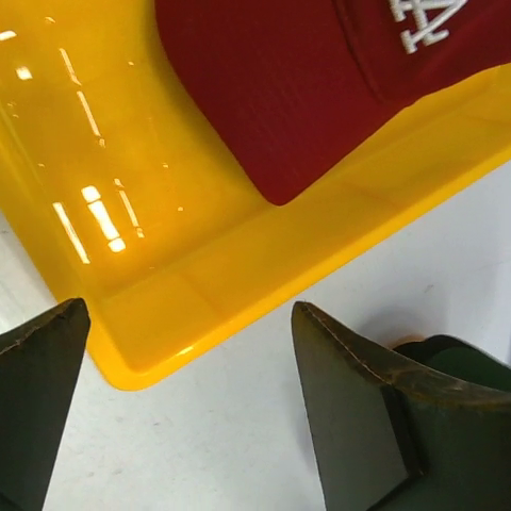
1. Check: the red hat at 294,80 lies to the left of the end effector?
no
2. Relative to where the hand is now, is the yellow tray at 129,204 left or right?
left
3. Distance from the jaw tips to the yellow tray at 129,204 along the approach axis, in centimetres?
around 8.0 centimetres
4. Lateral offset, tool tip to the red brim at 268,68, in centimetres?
right by 3.6 centimetres
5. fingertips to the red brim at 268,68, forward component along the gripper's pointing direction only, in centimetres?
around 11.2 centimetres
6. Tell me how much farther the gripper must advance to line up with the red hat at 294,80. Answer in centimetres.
around 11.3 centimetres
